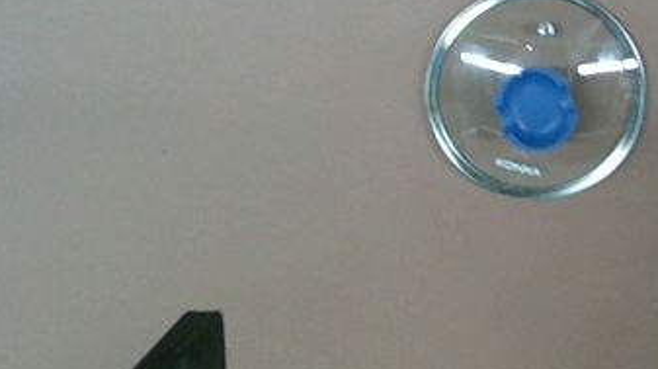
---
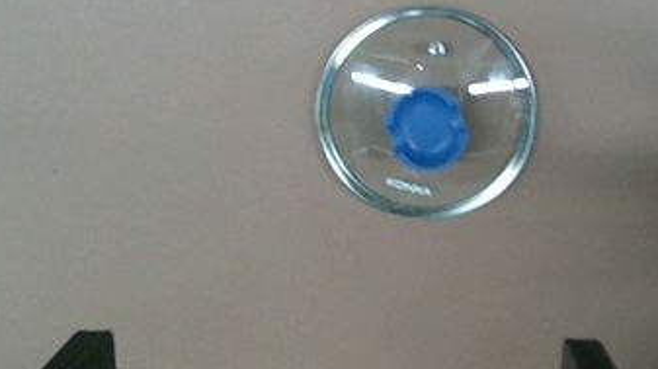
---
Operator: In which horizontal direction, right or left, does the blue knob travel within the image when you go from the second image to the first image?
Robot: right
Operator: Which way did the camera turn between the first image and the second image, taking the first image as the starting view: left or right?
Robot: right
